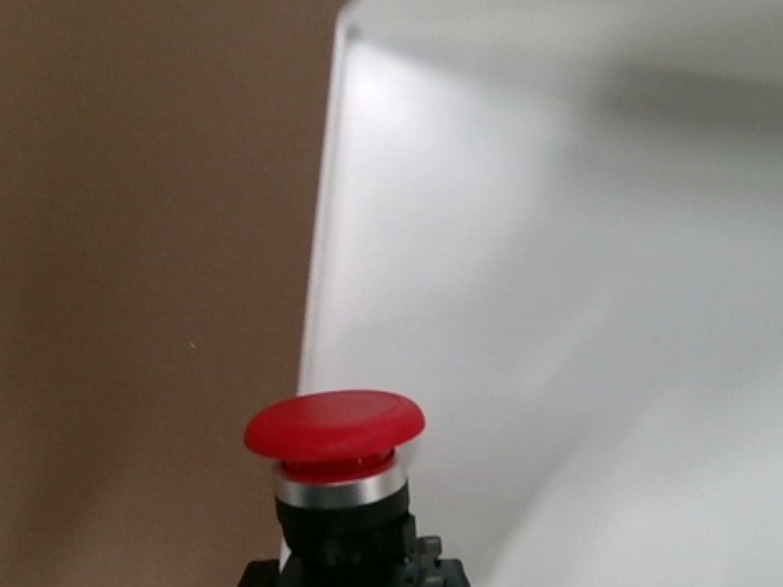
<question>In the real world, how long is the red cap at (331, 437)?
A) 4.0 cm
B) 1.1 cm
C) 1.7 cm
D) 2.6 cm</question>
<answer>A</answer>
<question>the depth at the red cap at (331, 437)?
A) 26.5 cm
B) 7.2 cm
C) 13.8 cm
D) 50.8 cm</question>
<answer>C</answer>
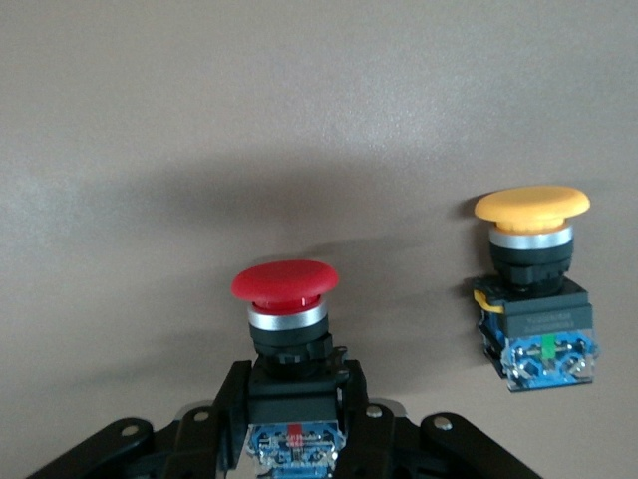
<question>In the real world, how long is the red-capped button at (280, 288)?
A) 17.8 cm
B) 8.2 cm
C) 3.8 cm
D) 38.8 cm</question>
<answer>C</answer>
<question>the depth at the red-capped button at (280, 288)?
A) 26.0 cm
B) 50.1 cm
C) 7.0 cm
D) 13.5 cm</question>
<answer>D</answer>
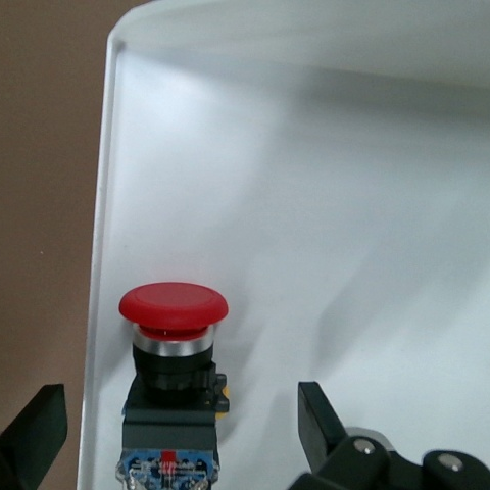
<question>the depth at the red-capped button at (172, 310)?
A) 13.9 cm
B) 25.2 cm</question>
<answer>A</answer>
